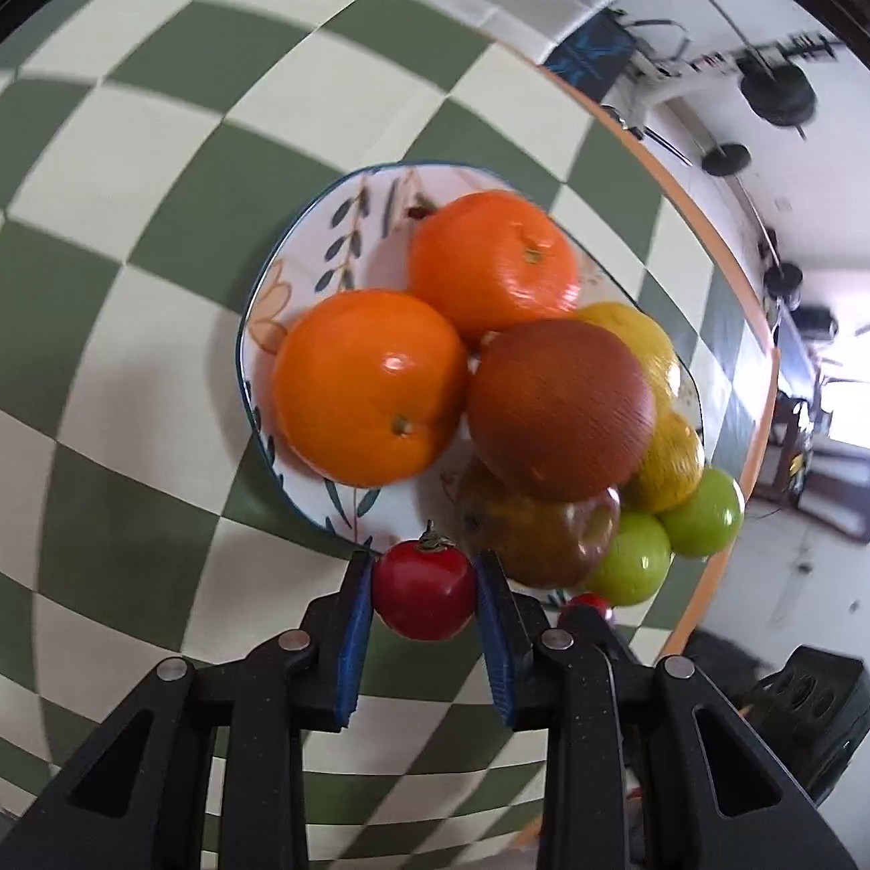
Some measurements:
Q: If the arm carries something sideways from the small red tomato at [425, 593] to the brown-red fruit at [559, 402], which direction does it move across the picture, left or right?
A: right
Q: Reading the scene right to left like a line of text, which comes first, the small red tomato at [425, 593] or the brown-red fruit at [559, 402]?
A: the brown-red fruit
Q: Considering only the brown-red fruit at [559, 402] and the dark red apple, is the dark red apple in the foreground or the background?
A: the background
Q: Sliding a ruler held flat across the picture from its top edge downward, which of the brown-red fruit at [559, 402] or the small red tomato at [425, 593] does the ruler reach first?
A: the brown-red fruit
